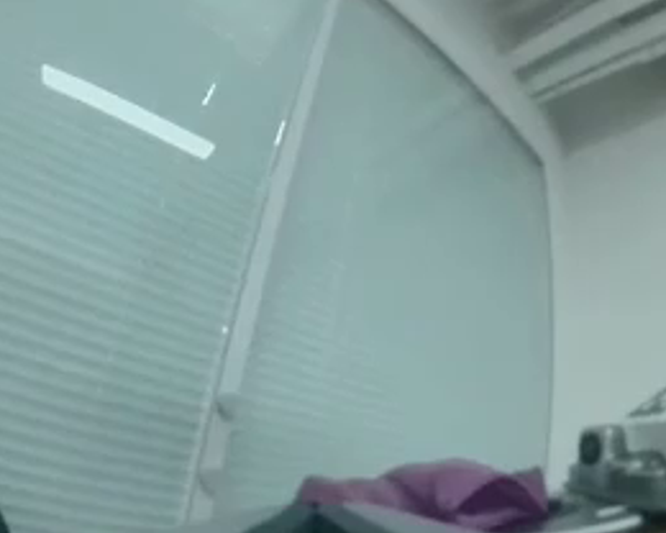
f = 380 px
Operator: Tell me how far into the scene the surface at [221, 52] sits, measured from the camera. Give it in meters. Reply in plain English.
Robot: It's roughly 0.69 m from the lens.
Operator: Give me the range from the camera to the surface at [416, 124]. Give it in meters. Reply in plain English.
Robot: About 1.03 m.
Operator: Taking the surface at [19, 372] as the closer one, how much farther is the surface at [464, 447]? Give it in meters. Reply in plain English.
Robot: I'd say 0.46 m.
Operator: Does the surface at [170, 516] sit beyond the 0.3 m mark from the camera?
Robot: yes
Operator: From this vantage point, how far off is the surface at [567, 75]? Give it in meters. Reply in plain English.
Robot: I'd say 1.50 m.
